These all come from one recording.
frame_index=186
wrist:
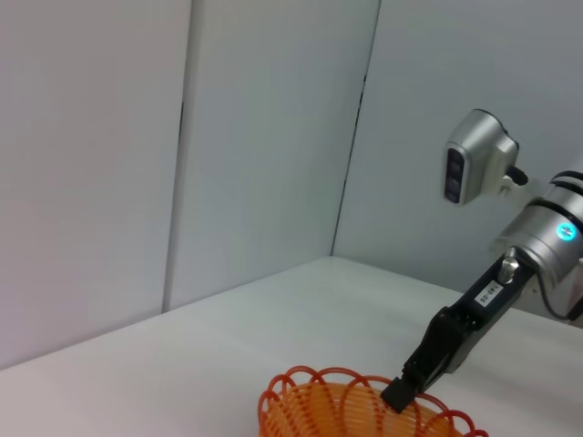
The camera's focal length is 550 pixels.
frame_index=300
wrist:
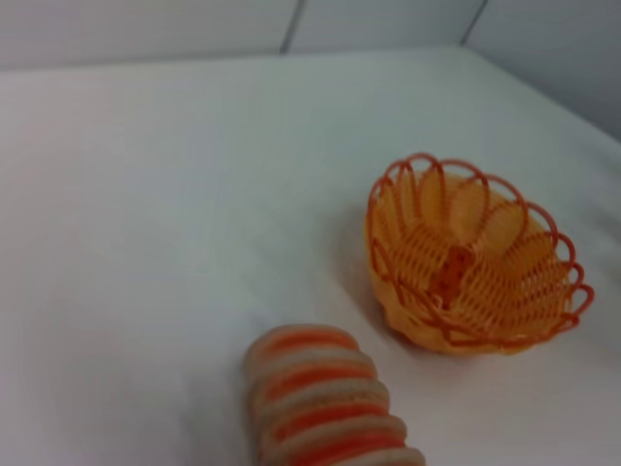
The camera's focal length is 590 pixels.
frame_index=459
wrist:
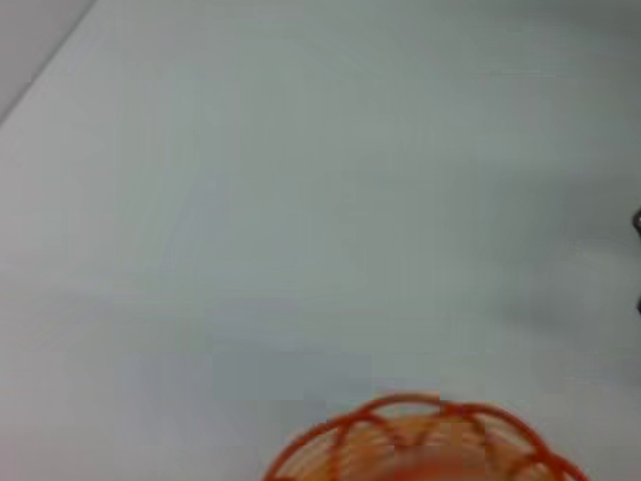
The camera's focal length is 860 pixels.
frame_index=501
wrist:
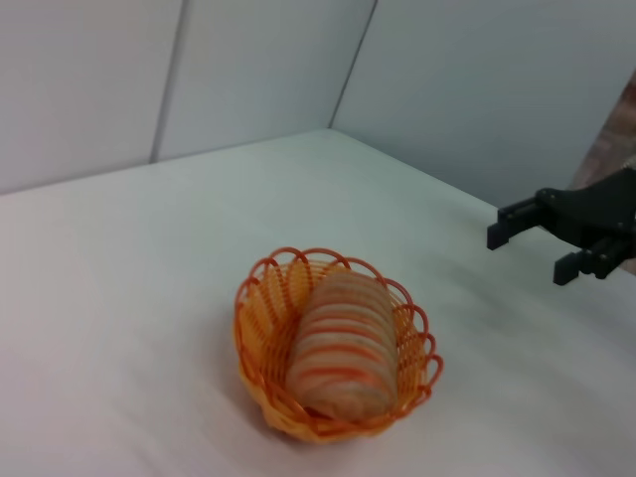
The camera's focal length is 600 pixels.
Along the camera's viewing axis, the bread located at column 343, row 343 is 35 centimeters out.
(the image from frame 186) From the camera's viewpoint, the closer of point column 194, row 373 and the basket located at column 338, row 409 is the basket located at column 338, row 409.
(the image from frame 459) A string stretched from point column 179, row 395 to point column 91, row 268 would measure 9 centimeters.
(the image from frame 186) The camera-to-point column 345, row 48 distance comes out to 79 centimeters.
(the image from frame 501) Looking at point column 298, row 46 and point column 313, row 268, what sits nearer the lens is point column 313, row 268.
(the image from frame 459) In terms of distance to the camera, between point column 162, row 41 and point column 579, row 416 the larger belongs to point column 162, row 41.
